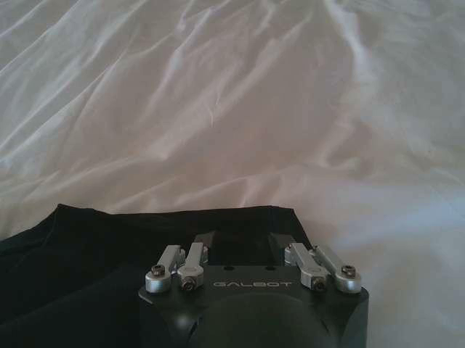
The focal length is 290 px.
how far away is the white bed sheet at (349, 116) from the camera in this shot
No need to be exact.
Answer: 327 millimetres, roughly.
